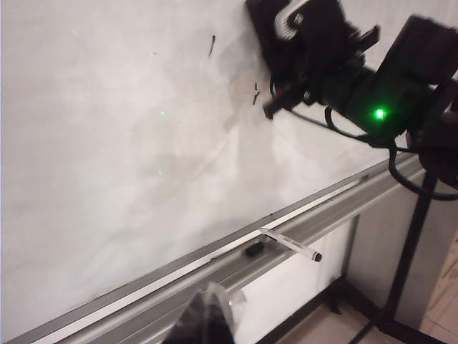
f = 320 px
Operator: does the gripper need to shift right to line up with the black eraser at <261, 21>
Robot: Yes
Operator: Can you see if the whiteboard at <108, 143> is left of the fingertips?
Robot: Yes
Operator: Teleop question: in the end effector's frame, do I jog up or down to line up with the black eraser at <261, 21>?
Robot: The gripper should go up.
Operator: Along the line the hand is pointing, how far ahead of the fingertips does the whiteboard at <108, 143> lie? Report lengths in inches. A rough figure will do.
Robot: Something like 10 in.
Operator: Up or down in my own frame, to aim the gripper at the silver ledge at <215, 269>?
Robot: Move the gripper down.
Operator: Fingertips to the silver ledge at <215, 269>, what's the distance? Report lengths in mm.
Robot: About 450 mm from the silver ledge at <215, 269>.
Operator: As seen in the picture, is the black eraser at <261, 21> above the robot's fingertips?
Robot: Yes.
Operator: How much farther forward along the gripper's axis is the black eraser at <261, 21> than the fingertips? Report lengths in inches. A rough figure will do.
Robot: Approx. 15 in.
